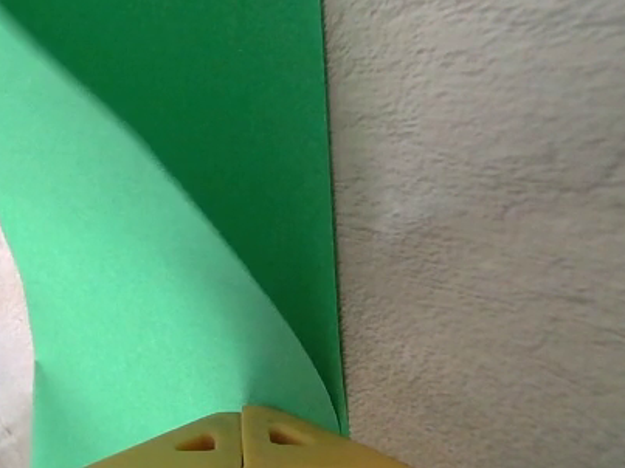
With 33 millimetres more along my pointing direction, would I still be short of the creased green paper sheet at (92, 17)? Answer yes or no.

No

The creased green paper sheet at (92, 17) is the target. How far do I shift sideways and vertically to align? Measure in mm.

Left: 21 millimetres and up: 60 millimetres

